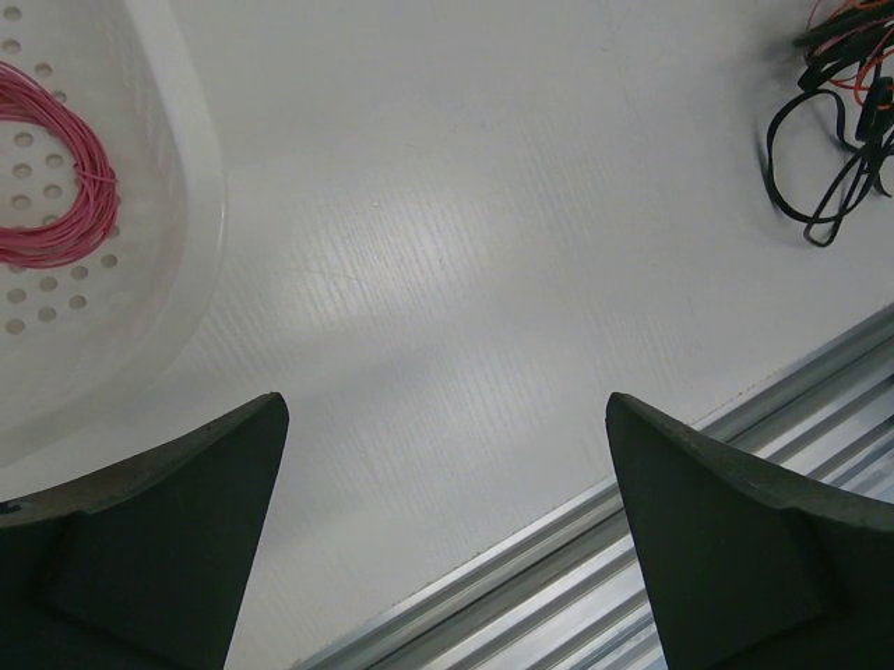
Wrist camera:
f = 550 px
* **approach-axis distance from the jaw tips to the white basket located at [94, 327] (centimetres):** 6.6
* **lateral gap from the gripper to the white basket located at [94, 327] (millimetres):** left 147
